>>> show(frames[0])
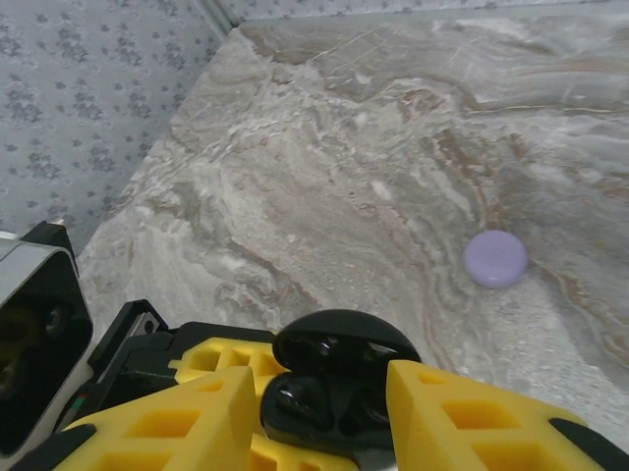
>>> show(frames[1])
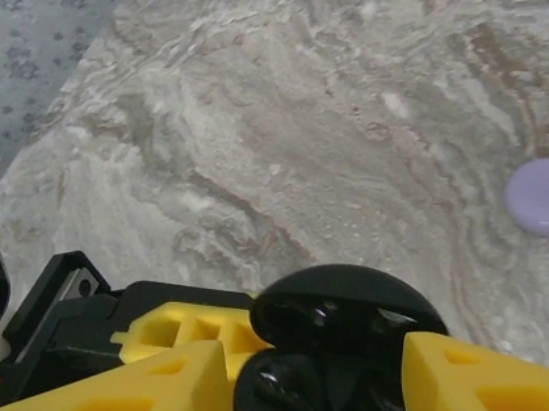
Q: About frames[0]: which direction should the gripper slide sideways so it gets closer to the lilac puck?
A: Right.
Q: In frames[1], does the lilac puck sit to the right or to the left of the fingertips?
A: Right.
